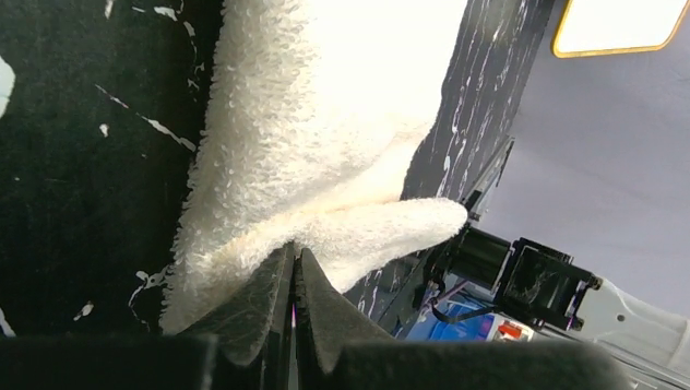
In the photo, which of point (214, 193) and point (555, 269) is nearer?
point (214, 193)

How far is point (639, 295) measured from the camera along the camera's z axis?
2.625ft

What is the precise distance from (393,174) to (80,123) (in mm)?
146

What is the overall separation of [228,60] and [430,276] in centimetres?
46.1

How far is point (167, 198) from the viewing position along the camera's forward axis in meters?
0.105

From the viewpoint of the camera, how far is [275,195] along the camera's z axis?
11.9 centimetres

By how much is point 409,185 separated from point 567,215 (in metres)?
0.588

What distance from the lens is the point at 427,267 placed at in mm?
504

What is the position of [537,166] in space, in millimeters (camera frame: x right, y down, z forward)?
(307, -46, 789)

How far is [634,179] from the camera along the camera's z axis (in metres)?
0.730

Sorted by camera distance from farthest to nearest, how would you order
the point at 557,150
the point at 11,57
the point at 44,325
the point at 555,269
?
the point at 557,150, the point at 555,269, the point at 44,325, the point at 11,57

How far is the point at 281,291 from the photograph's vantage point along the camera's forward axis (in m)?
0.104

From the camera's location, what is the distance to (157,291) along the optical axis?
0.372 feet

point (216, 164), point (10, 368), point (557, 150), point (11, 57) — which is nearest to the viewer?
point (10, 368)

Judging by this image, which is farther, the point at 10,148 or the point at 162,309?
the point at 162,309

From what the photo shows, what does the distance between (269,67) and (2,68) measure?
0.052 meters

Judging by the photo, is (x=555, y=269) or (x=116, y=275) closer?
(x=116, y=275)

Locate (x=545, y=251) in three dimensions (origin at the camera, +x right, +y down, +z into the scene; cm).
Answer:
(21.3, 6.1, 52.8)

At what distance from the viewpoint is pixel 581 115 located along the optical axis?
72.6 cm

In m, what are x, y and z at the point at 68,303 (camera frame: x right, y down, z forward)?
(-0.055, 0.022, 0.089)

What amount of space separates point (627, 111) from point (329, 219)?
2.229 ft

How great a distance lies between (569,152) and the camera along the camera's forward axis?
75.7 centimetres
